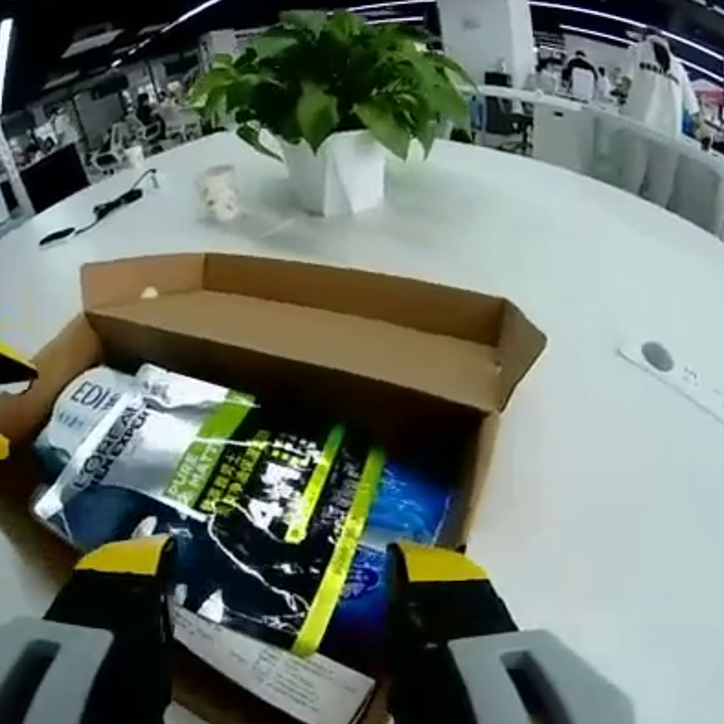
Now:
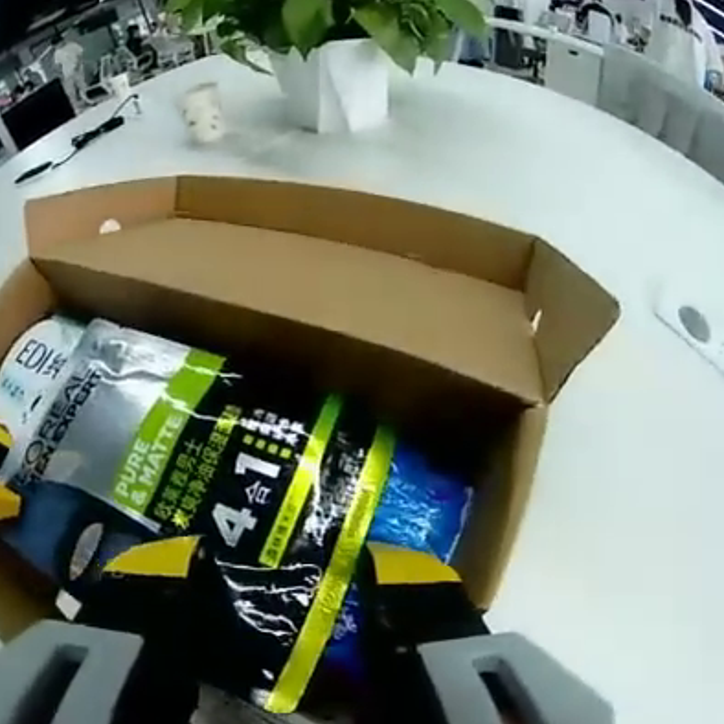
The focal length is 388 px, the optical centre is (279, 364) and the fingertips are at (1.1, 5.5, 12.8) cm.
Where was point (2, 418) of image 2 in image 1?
[60, 441]
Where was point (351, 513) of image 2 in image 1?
[354, 504]
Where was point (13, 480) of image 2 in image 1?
[71, 486]
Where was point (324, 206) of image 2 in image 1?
[329, 282]
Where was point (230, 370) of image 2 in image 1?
[257, 403]
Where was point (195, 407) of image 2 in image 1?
[233, 431]
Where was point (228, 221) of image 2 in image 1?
[249, 293]
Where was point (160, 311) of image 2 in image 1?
[198, 358]
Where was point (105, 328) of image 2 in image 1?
[153, 371]
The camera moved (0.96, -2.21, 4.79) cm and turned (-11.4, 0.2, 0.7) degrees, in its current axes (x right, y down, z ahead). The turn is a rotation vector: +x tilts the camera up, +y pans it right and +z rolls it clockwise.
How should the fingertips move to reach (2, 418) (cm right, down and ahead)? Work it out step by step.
Match in image 1: (60, 441)
Lens distortion: too large to triangulate
Depth ~ 17.3 cm
Right of the camera ~ -15.3 cm
Down from the camera ~ 3.0 cm
From the fingertips = (right, down, depth) - fingertips = (-15.3, 3.0, 17.3) - (1.1, 5.5, 12.8) = (-16.4, -2.5, 4.5) cm
Would the fingertips close on that exact spot? no
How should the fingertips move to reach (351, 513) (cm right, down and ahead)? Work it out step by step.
Match in image 1: (354, 504)
Lens distortion: small
With the camera's turn undone = (354, 504) rotated by (11.4, -0.2, -0.7) degrees = (350, 421)
Shift in y = 421 - 513 = -92 px
Pixels from centre = 421 - 364 = 57 px
Depth = (focal length * move down - pixels from centre * move ahead) / shift = (388 * (-2.21) - 57 * 4.79) / (-92) = (-857.48 - 273.03) / (-92) = -1130.51 / (-92) = 12.3 cm
Right of the camera ~ 2.4 cm
Down from the camera ~ 5.1 cm
From the fingertips = (right, down, depth) - fingertips = (2.4, 5.1, 12.3) - (1.1, 5.5, 12.8) = (1.3, -0.4, -0.5) cm
Would the fingertips close on that exact spot? yes
